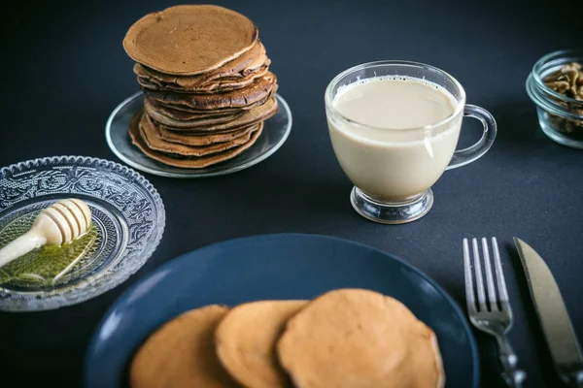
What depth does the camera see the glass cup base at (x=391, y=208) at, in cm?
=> 68.6 cm.
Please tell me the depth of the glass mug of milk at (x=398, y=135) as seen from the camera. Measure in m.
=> 0.633 m.
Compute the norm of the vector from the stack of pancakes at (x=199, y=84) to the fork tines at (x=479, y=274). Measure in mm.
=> 220 mm.
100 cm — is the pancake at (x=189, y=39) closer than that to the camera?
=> Yes.
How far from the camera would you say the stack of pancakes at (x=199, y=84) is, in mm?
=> 685 mm.
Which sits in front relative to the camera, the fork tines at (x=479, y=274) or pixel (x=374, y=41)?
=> The fork tines at (x=479, y=274).
